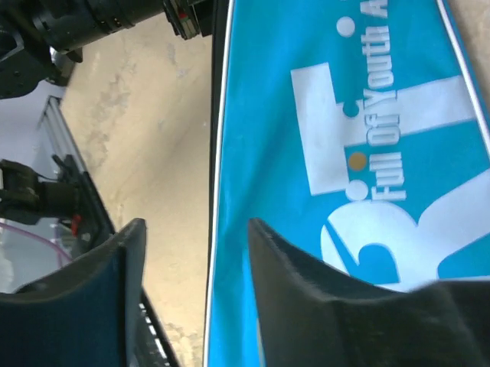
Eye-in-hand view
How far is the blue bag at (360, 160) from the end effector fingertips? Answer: The distance separating the blue bag from the fingertips is 137 mm.
